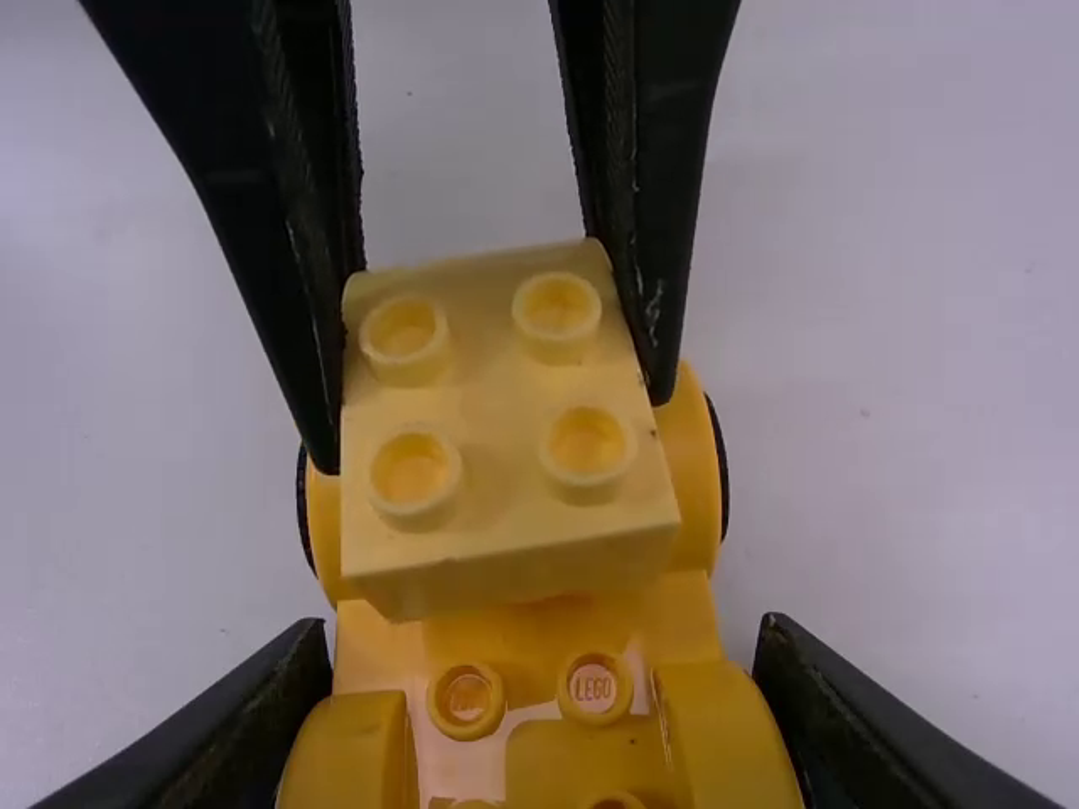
The span of the yellow block at (508, 479) from edge to edge is 0.035 metres.
Seen from the camera, the yellow block at (508, 479) lies at a depth of 0.072 metres.
